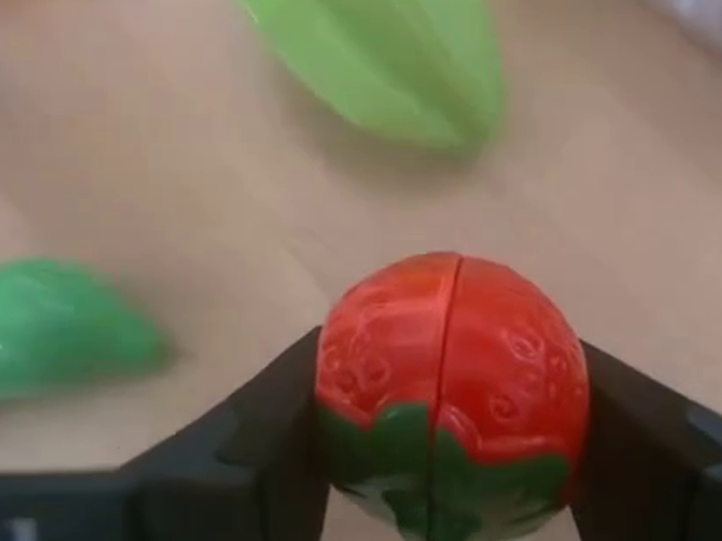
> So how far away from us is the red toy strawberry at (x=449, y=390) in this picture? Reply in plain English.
The red toy strawberry at (x=449, y=390) has a depth from the camera of 2.8 in.
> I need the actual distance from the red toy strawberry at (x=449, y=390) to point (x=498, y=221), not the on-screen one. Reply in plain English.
The straight-line distance between the red toy strawberry at (x=449, y=390) and point (x=498, y=221) is 3.1 in.
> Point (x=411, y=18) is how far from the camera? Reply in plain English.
The distance from the camera to point (x=411, y=18) comes out to 4.6 in.
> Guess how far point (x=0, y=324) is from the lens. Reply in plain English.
Point (x=0, y=324) lies at roughly 4.6 in from the camera.
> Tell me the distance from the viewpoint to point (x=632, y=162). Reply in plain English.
From where the picture was taken, point (x=632, y=162) is about 5.6 in away.
